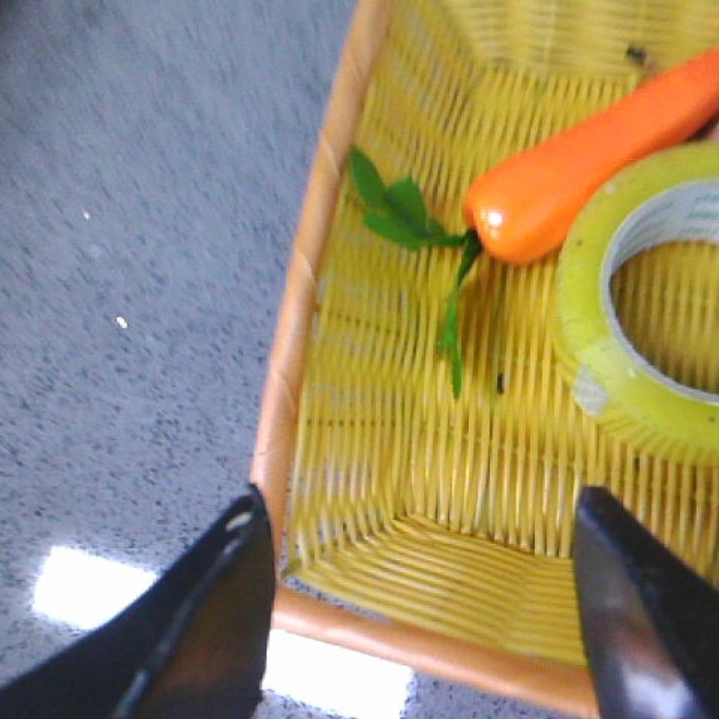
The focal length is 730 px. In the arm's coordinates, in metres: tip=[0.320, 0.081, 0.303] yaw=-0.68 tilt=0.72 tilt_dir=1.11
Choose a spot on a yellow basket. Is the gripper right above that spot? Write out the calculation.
Yellow basket: pixel (427, 513)
Going straight down, the gripper lands at: (497, 572)
Offset right in the image ~ -0.028 m
Offset up in the image ~ 0.024 m
Image right, in the arm's axes = (cos(yaw), sin(yaw)) = (cos(-0.68), sin(-0.68)) = (0.778, -0.629)
Image up, in the arm's axes = (-sin(yaw), cos(yaw)) = (0.629, 0.778)
Move = offset right * image right + offset up * image up = -0.028 * (0.778, -0.629) + 0.024 * (0.629, 0.778) = (-0.007, 0.036) m
New position = tip + move = (0.320, 0.081) + (-0.007, 0.036) = (0.313, 0.117) m
Length of the move = sqrt((-0.007)**2 + 0.036**2) = 0.037 m
Lined up (within 0.02 m)? 0.037 >= 0.02, so no
